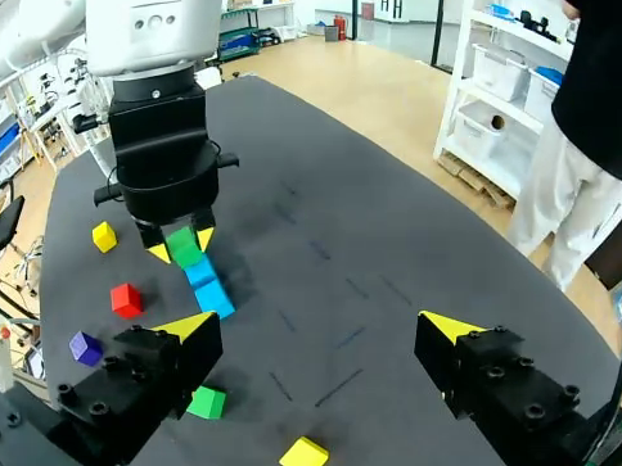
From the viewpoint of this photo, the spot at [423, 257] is 0.31 meters away.
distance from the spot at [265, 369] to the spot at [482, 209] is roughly 1.44 meters
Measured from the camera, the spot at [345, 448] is 0.19 meters away.
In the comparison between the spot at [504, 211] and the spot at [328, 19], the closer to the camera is the spot at [504, 211].
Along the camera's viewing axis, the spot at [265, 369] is 0.25 meters out.
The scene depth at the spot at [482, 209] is 1.27 meters.
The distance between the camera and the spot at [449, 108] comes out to 1.26 meters.
